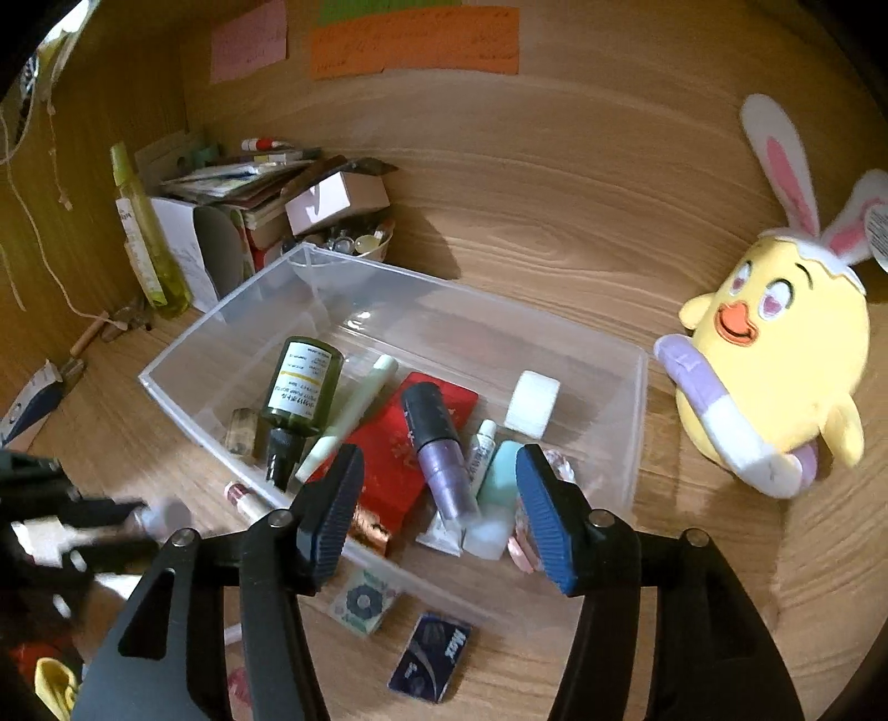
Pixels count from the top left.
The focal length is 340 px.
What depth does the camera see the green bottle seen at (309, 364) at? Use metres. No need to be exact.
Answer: 0.19 meters
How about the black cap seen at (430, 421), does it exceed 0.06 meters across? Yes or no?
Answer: no
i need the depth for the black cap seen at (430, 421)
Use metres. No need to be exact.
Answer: 0.19 meters
